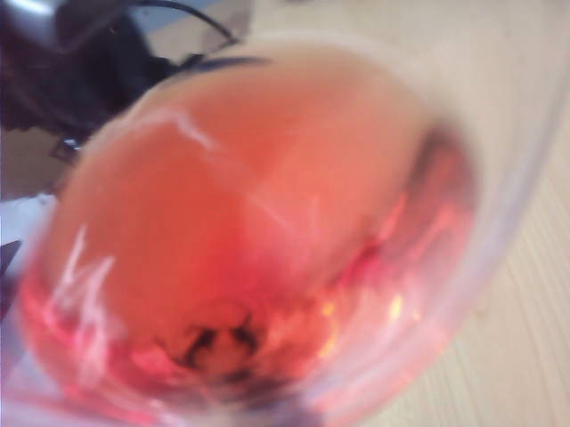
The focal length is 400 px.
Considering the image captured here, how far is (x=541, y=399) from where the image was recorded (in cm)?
21.6

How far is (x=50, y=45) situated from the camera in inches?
7.76

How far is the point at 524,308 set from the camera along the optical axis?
9.84 inches

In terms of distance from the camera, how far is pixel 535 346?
234 mm

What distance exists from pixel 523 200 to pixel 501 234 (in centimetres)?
3.4

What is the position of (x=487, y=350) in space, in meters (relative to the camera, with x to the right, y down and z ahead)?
(0.118, 0.082, 0.243)

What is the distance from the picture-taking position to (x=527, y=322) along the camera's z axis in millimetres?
244

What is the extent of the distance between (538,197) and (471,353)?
12.8 centimetres

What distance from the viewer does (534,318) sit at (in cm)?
24.3

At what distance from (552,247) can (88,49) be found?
0.998 ft

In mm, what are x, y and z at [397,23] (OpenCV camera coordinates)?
(139, -244, 527)

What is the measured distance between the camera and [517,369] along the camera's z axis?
0.230 m

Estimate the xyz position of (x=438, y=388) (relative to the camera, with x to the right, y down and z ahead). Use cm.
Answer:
(8.7, 10.4, 24.0)

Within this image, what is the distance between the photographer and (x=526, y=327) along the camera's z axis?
242mm

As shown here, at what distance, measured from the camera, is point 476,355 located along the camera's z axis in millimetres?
243

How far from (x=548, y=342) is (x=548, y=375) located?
0.78 inches

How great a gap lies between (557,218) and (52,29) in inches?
12.65

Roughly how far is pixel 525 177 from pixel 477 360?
143 mm
